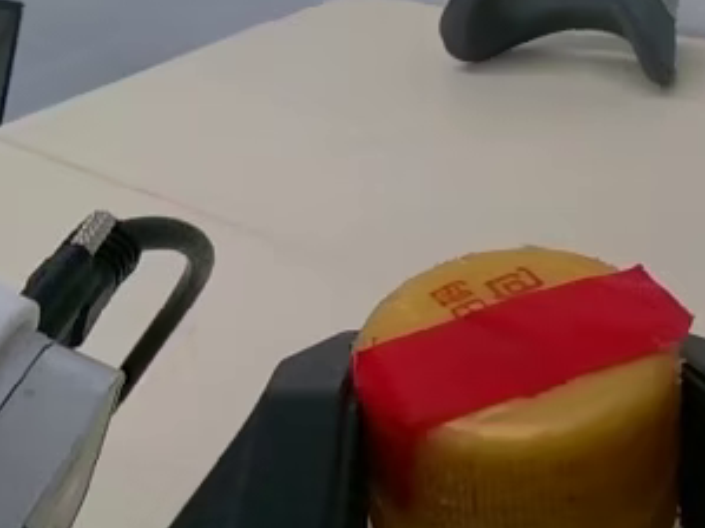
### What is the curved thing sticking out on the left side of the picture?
A black cable with a connector

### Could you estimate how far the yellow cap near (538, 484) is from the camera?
7.3 cm

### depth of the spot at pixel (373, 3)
80.3 cm

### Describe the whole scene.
A yellow, round-topped object with a strip of red tape across it is held between dark gripper fingers above a pale, cream-coloured surface. On the left, a black cable loops out of a grey-white piece of equipment. A dark grey curved object rests on the surface near the top right.

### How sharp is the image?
It is rather soft and low in resolution, with fine details blurred.

